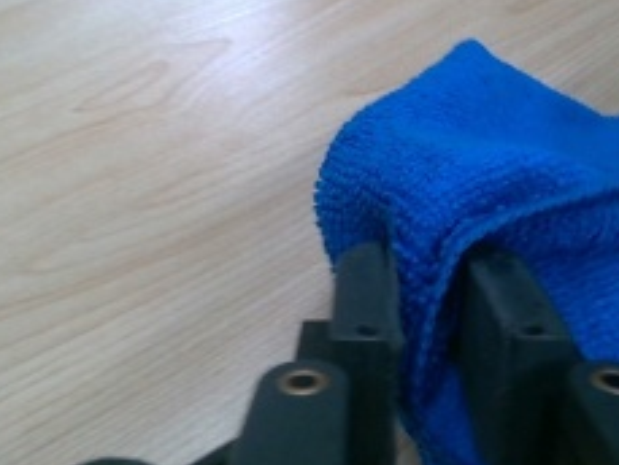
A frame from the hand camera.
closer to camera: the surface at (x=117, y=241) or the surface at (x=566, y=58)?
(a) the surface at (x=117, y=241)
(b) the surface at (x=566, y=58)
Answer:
a
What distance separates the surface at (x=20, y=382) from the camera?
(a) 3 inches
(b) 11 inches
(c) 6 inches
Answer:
c
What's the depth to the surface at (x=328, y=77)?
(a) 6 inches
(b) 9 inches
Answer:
b
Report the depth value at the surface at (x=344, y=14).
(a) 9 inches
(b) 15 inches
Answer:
a
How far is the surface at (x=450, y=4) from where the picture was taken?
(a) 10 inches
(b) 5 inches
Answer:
a
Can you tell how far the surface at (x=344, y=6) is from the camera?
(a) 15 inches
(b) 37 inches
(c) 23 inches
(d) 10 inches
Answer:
d
